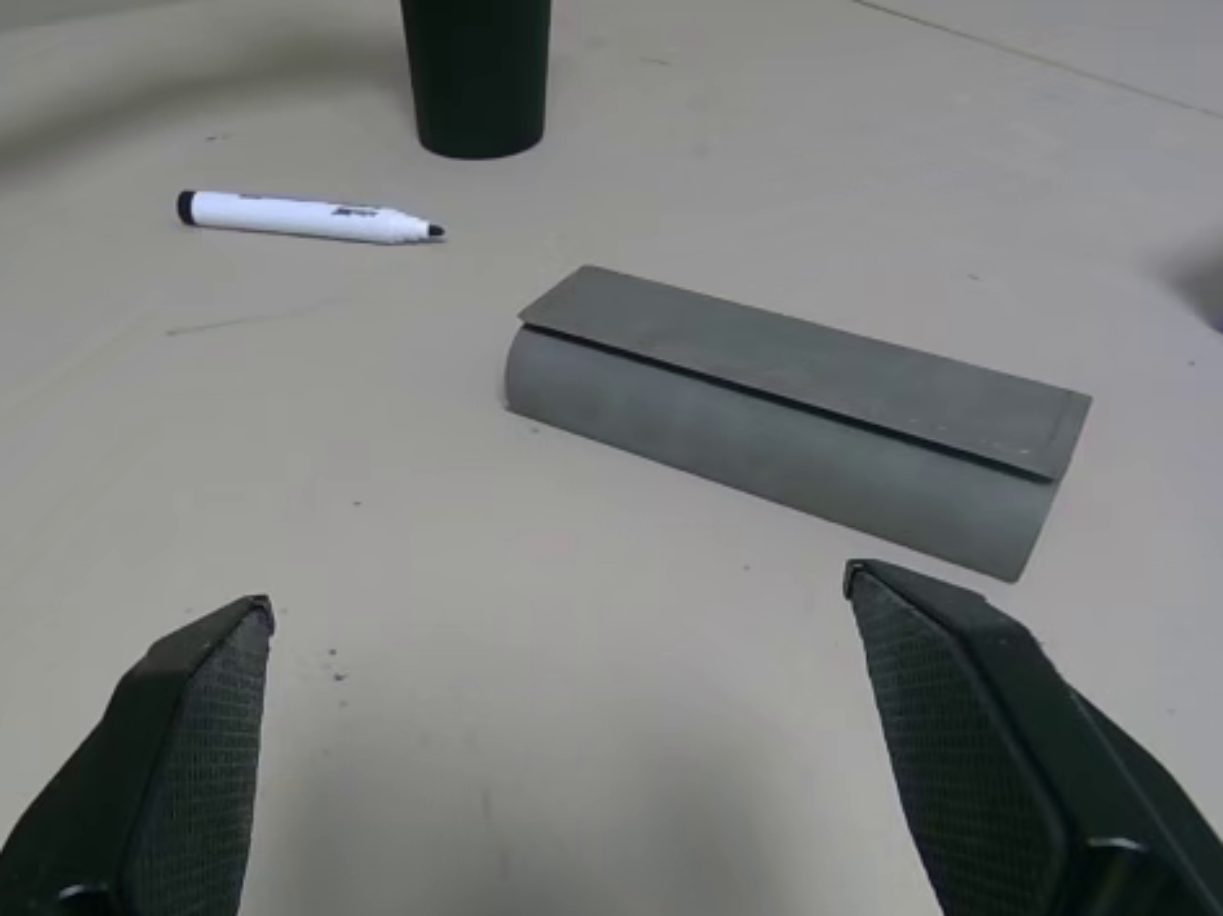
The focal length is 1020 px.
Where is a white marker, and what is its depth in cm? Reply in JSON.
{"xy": [290, 216], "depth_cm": 41.3}
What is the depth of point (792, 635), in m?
0.251
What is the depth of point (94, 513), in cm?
29.3
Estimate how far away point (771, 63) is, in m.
0.548
